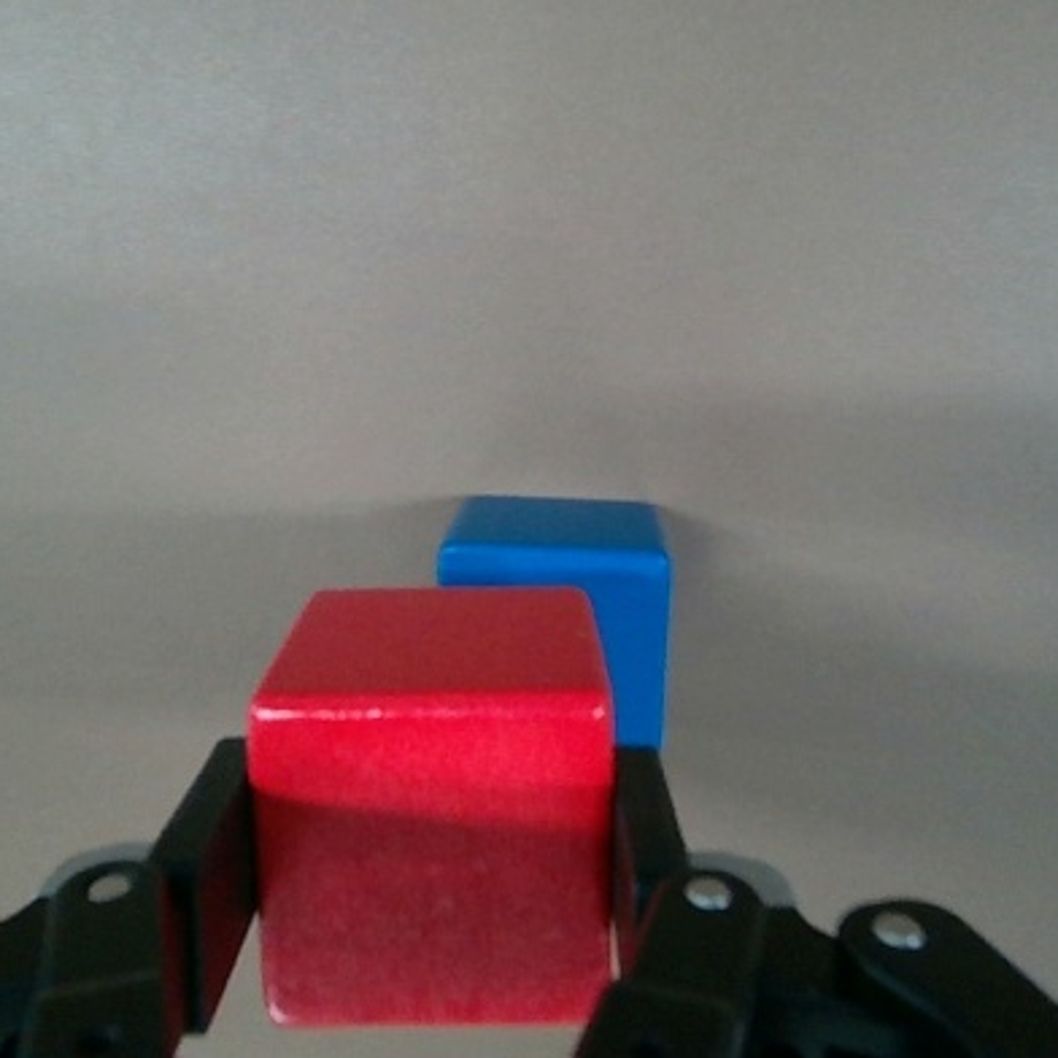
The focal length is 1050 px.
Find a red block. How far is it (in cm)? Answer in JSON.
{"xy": [433, 730], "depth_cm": 13.8}
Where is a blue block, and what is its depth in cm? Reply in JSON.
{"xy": [600, 546], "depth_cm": 22.1}
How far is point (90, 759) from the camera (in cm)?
28.1
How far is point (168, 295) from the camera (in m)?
0.263
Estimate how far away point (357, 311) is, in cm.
26.0
